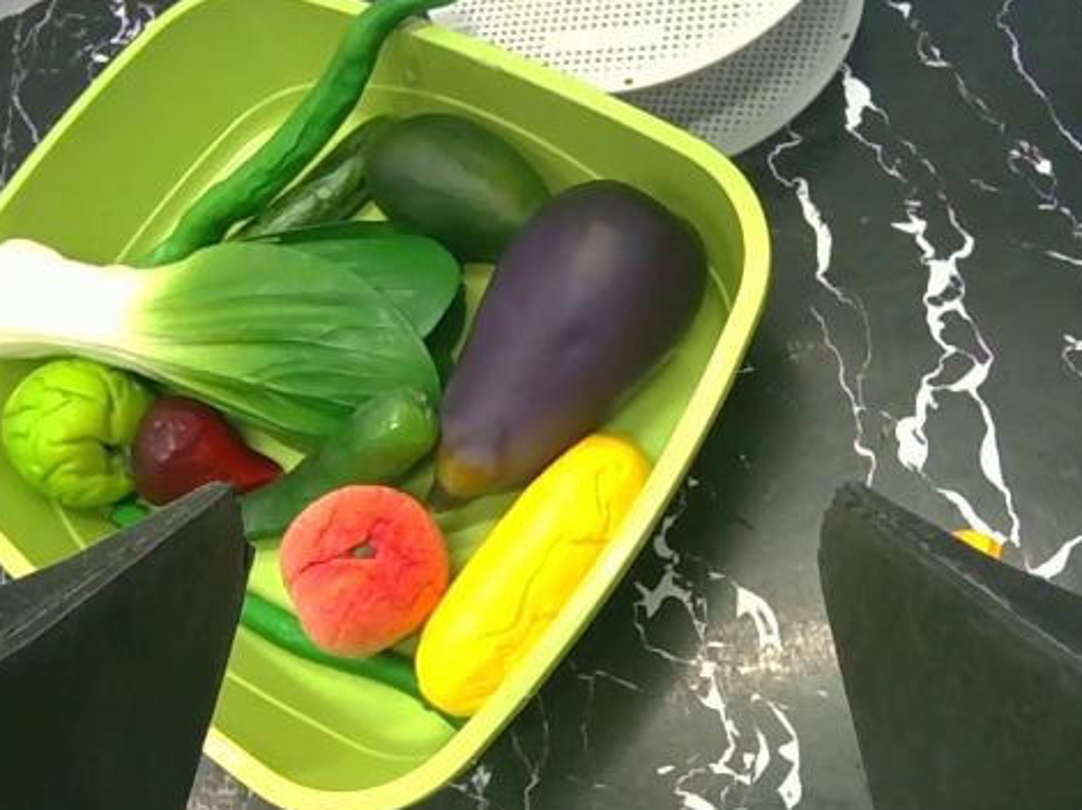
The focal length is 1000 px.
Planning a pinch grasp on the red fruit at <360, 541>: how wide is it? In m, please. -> The width of the red fruit at <360, 541> is 0.059m.
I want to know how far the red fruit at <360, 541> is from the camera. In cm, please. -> The camera sees the red fruit at <360, 541> at a depth of 36.8cm.
